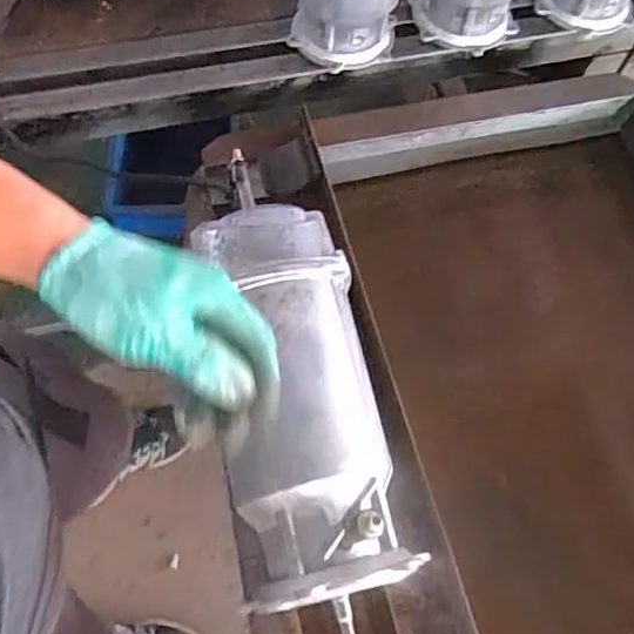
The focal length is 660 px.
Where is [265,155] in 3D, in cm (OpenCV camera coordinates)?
(-5.6, -18.0, 70.3)

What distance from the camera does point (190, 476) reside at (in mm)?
1351

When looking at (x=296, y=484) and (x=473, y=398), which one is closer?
(x=296, y=484)

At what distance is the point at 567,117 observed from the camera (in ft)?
2.621

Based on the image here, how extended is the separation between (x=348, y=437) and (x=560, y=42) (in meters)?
0.640

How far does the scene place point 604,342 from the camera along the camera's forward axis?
80.4 centimetres

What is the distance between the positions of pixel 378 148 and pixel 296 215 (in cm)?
24.6

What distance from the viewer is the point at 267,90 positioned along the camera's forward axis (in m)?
0.785

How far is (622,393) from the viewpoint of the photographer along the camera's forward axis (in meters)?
0.791

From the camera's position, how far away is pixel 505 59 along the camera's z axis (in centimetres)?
86.5

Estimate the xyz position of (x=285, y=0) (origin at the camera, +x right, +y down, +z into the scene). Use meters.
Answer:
(-0.041, -0.417, 0.809)

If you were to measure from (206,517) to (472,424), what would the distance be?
694 millimetres

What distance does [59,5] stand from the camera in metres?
0.800

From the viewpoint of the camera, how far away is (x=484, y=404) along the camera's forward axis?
82.0 cm

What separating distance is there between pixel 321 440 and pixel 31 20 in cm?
67.6

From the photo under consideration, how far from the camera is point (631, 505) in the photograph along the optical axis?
0.781 m

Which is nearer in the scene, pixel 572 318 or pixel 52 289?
pixel 52 289

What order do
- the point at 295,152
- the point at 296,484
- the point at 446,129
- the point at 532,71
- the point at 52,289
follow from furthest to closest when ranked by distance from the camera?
the point at 532,71
the point at 446,129
the point at 295,152
the point at 296,484
the point at 52,289

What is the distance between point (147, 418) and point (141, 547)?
0.232 metres

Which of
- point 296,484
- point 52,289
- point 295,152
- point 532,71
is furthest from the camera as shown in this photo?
point 532,71

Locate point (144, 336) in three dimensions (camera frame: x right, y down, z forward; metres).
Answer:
(-0.094, 0.008, 0.366)

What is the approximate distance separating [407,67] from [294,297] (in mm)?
438

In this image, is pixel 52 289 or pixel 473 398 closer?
pixel 52 289
